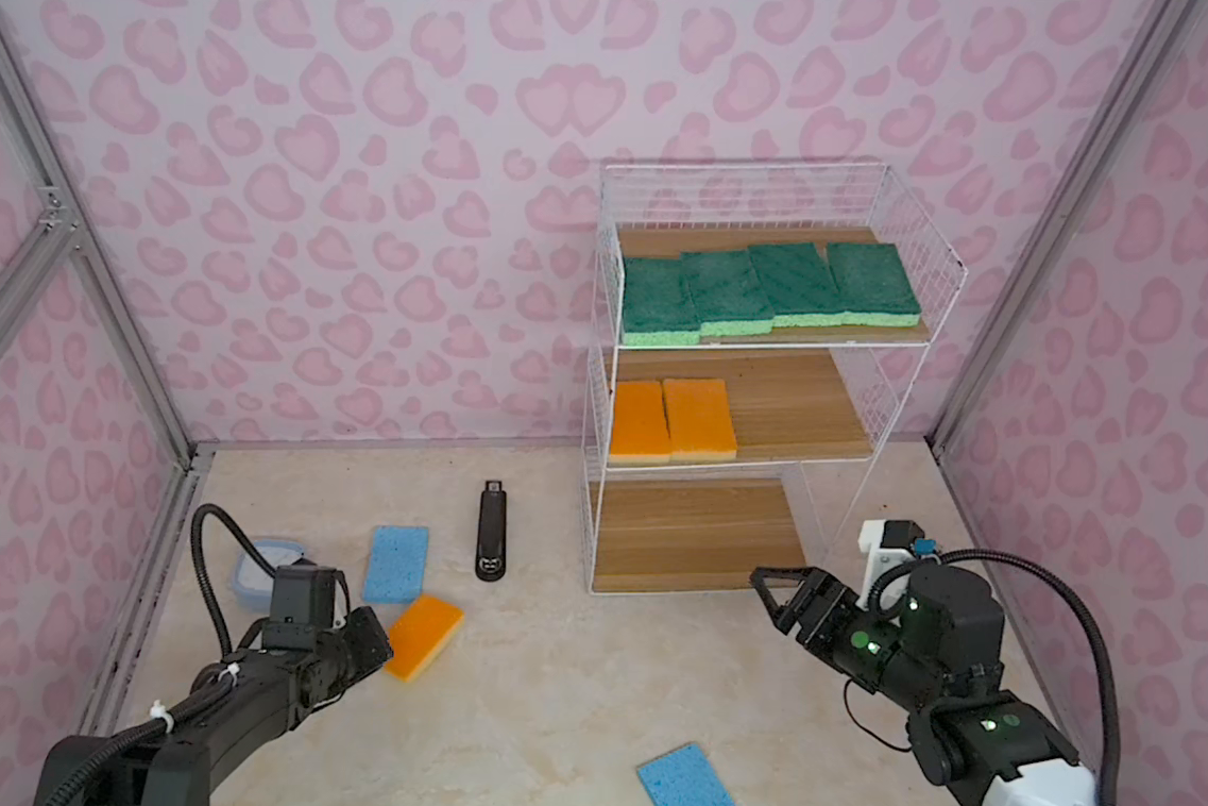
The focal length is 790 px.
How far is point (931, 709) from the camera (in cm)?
60.2
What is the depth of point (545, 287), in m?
1.065
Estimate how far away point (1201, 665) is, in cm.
81.9
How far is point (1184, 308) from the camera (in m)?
0.825
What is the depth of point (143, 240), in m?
1.000
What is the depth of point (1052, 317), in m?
1.023
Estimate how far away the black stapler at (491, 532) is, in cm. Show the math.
True size ≈ 14.9 cm
Opposite edges: (491, 481), (491, 584)
Size in pixels = 584 - 481 = 103 px
Distance from the camera = focal length × true size / size in pixels = 790 × 14.9 / 103 = 114.3 cm
